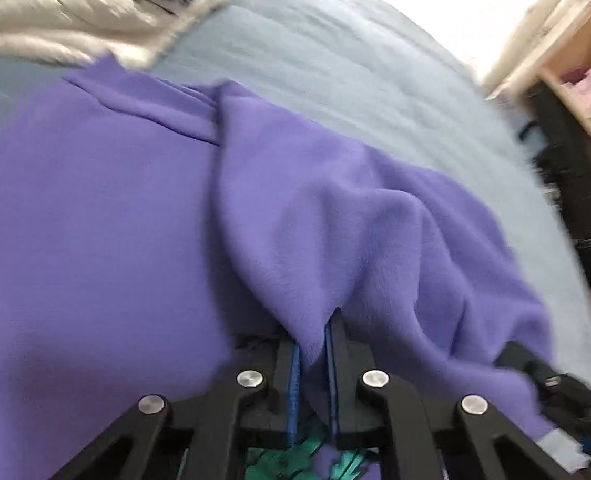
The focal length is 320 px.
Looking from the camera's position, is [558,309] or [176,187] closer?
[176,187]

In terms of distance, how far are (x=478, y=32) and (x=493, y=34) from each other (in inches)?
3.55

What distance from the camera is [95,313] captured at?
0.123 metres

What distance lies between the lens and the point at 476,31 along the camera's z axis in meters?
1.225

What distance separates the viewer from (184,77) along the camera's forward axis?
11.28 inches

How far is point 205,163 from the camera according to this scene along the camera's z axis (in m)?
0.181

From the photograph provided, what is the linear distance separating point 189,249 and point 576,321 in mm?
638

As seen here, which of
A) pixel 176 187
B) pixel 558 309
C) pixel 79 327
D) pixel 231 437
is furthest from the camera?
pixel 558 309

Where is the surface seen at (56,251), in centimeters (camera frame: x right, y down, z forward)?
(-11.6, 0.6, 12.7)

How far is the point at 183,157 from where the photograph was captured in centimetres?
17.9

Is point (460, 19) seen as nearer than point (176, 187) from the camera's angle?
No

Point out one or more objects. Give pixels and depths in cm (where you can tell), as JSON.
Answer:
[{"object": "blue-grey bed", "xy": [323, 42]}, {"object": "large purple sweatshirt", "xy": [75, 232], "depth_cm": 13.6}]

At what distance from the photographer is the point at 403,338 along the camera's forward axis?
0.372 ft

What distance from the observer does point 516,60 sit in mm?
1252

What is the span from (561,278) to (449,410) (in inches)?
23.60

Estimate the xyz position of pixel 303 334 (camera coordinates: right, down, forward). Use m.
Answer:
(0.002, 0.031, 0.106)

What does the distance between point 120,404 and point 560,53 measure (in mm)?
1981

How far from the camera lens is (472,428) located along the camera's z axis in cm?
5.9
